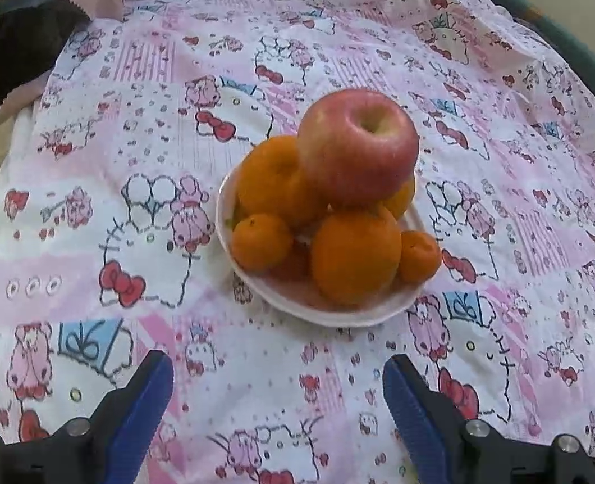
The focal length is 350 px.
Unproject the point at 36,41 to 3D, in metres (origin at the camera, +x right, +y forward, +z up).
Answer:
(-0.332, 0.297, 0.273)

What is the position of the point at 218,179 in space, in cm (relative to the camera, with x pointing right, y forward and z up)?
(-7.6, 32.6, 6.2)

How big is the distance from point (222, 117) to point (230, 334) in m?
0.253

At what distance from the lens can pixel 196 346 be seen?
0.229m

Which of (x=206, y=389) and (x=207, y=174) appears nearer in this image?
(x=206, y=389)

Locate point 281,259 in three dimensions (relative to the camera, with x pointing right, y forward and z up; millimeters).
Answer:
(-12, 253, -13)

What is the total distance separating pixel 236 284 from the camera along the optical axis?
26.8 cm

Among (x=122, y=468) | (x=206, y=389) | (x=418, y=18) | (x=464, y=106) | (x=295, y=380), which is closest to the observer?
(x=122, y=468)

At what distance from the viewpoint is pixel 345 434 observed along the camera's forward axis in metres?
0.221

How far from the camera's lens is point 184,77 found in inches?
15.94

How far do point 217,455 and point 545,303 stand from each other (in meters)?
0.385

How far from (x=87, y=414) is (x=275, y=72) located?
474 mm

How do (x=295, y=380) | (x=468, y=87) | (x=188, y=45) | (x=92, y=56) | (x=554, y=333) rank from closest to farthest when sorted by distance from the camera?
(x=295, y=380) < (x=554, y=333) < (x=92, y=56) < (x=188, y=45) < (x=468, y=87)

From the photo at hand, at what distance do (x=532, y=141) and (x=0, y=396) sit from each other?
819 millimetres

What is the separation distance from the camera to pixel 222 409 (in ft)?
0.694

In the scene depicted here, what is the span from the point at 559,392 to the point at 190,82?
57.2 cm

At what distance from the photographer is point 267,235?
0.244 meters

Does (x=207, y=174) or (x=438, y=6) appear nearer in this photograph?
(x=207, y=174)

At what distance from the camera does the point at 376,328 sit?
279mm

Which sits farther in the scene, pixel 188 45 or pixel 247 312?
pixel 188 45

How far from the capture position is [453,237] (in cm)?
36.5

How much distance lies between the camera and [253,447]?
0.661 feet

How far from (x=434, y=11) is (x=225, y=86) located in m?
0.598
